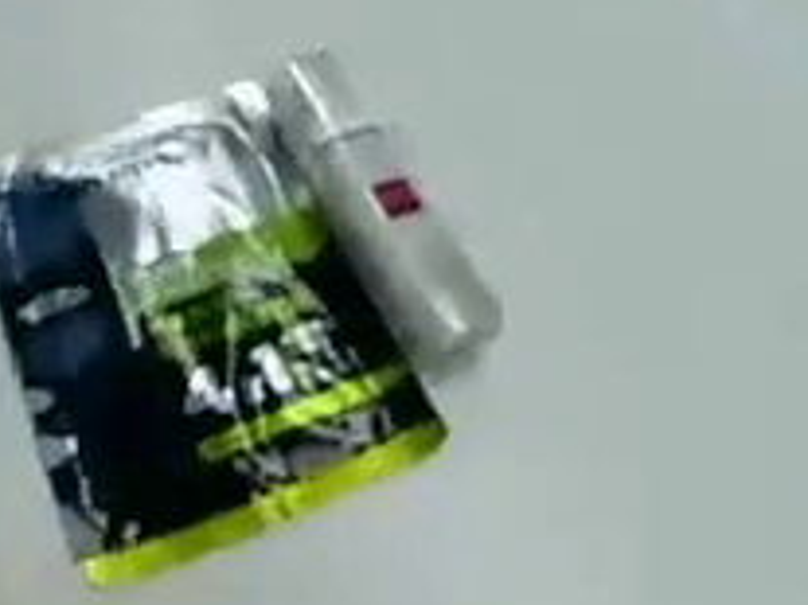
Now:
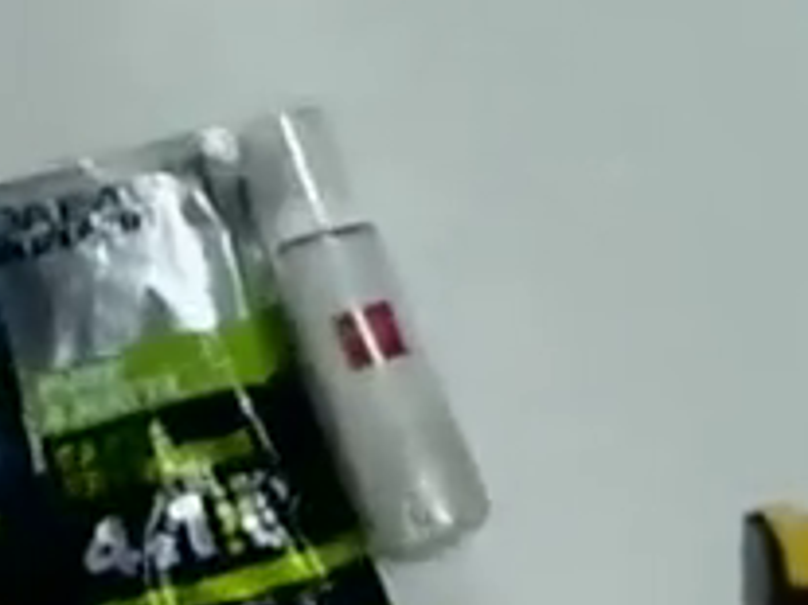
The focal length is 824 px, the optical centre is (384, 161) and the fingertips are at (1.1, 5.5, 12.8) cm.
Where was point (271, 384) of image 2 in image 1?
[316, 260]
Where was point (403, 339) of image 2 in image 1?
[416, 200]
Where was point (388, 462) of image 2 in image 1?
[421, 287]
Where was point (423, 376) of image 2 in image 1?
[434, 227]
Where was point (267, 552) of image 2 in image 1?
[331, 382]
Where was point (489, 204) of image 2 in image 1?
[460, 123]
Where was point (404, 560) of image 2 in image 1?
[441, 372]
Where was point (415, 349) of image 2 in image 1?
[426, 207]
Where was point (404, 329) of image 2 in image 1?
[416, 194]
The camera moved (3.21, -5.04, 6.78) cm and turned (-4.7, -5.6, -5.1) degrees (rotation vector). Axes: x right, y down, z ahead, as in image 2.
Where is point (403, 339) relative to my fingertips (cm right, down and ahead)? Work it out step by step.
In image 1: (416, 200)
Lens distortion: small
Corrected for the turn = (416, 200) rotated by (4.7, 5.6, 5.1) degrees = (496, 139)
Disparity in y = 139 - 339 = -200 px
Pixels from centre = 139 - 161 = -22 px
Depth = (focal length * move down - pixels from centre * move ahead) / disparity = (824 * (-5.04) - (-22) * 6.78) / (-200) = (-4152.96 - (-149.16)) / (-200) = -4003.8 / (-200) = 20.0 cm
Right of the camera = (x - centre x) * depth / focal length = (403 - 384) * 20.0 / 824 = 0.5 cm
Down from the camera = (y - centre y) * depth / focal length = (339 - 161) * 20.0 / 824 = 4.3 cm
From the fingertips = (right, down, depth) - fingertips = (0.5, 4.3, 20.0) - (1.1, 5.5, 12.8) = (-0.6, -1.2, 7.2) cm
Would closing now pinch that exact spot? no
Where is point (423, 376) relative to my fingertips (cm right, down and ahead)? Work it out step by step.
In image 1: (434, 227)
Lens distortion: small
Corrected for the turn = (434, 227) rotated by (4.7, 5.6, 5.1) degrees = (512, 167)
Disparity in y = 167 - 376 = -209 px
Pixels from centre = 167 - 161 = 6 px
Depth = (focal length * move down - pixels from centre * move ahead) / disparity = (824 * (-5.04) - 6 * 6.78) / (-209) = (-4152.96 - 40.68) / (-209) = -4193.64 / (-209) = 20.1 cm
Right of the camera ≈ 1.0 cm
Down from the camera ≈ 5.4 cm
From the fingertips = (right, down, depth) - fingertips = (1.0, 5.4, 20.1) - (1.1, 5.5, 12.8) = (-0.1, -0.1, 7.3) cm
Would closing now pinch that exact spot? no
